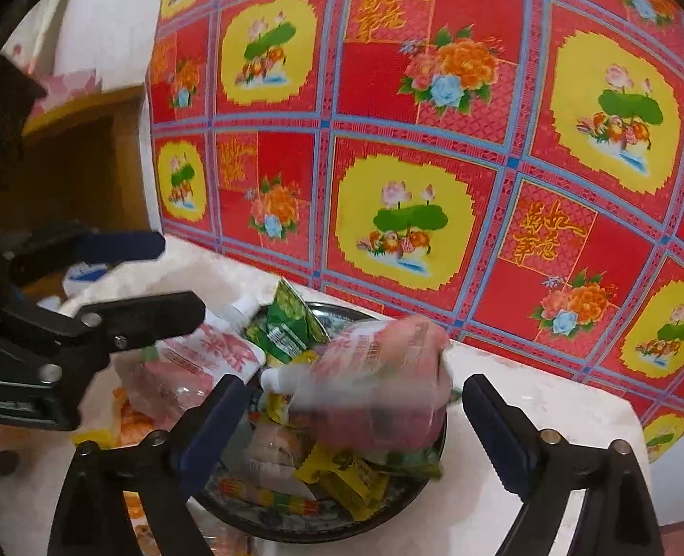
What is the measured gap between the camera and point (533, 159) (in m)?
0.15

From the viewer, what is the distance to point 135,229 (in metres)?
0.38

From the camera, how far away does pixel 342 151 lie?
0.21m

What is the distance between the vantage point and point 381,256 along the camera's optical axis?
0.800 ft

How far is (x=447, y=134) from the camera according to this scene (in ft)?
0.57

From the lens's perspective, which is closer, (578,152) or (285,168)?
(578,152)

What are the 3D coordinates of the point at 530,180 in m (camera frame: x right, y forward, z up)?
(0.127, 0.159, 0.069)

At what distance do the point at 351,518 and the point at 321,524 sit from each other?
0.57 inches

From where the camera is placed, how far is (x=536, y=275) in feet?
0.61

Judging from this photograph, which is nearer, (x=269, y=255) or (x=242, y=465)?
(x=242, y=465)

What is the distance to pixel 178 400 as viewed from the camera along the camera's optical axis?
118 millimetres

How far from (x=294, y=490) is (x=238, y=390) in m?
0.06

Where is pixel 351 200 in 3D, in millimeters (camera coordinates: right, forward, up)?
(7, 232, 63)

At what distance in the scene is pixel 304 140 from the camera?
22.3 centimetres

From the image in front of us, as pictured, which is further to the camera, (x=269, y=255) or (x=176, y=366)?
(x=269, y=255)

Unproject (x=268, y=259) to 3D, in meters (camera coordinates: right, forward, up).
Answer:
(-0.080, 0.308, 0.021)

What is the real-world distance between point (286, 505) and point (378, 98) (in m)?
0.26

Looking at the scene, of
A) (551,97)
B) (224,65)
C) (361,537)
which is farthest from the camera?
(224,65)

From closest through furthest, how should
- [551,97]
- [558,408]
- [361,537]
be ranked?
[361,537], [551,97], [558,408]

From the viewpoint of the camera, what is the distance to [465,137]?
0.17m

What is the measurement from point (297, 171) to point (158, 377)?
7.67 inches

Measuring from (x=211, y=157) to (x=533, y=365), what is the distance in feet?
1.28

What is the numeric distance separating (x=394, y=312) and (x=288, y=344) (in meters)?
0.12
